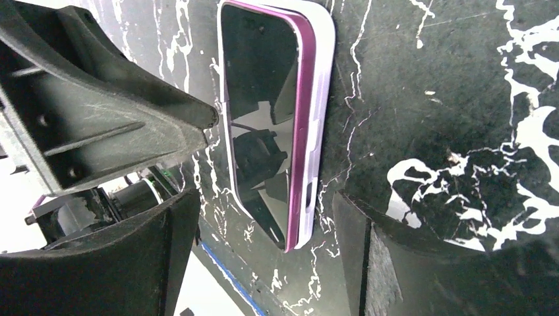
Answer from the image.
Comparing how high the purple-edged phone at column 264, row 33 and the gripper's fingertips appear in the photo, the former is higher.
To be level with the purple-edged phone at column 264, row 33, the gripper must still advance 4.2 centimeters.
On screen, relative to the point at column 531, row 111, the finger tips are lower.
